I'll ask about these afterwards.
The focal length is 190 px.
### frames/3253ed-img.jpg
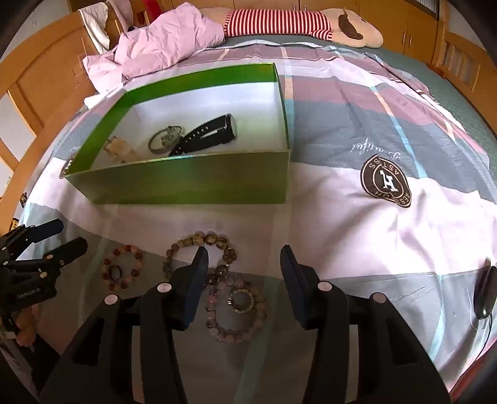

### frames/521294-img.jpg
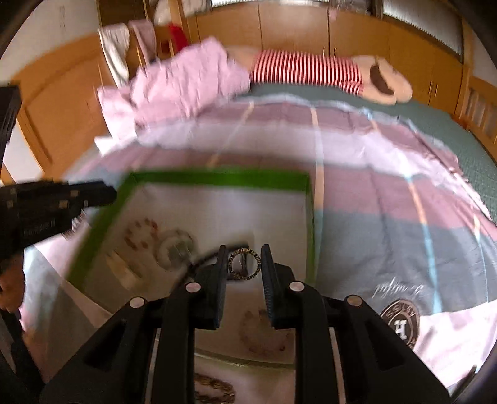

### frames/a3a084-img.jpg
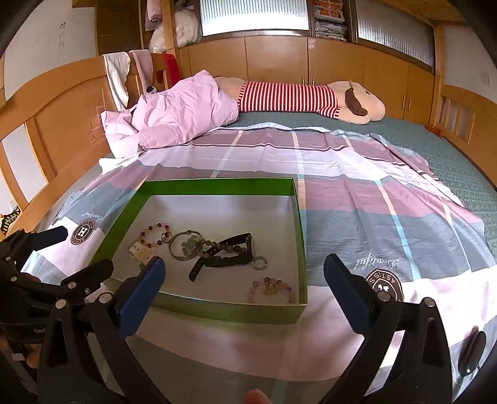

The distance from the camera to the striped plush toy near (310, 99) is 827mm.
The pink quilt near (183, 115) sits 615mm from the camera.
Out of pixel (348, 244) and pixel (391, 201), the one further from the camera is pixel (391, 201).
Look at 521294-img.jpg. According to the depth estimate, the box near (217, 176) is 242mm from the camera.
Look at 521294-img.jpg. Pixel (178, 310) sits 62mm from the camera.
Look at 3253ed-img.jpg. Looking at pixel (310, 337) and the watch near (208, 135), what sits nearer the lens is pixel (310, 337).
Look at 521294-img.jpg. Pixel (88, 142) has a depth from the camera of 482mm.
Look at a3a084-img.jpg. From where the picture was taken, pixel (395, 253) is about 235mm away.
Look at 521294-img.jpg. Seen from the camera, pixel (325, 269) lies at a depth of 202mm.
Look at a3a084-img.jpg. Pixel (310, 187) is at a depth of 386mm.
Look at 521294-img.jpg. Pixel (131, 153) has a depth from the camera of 437mm.
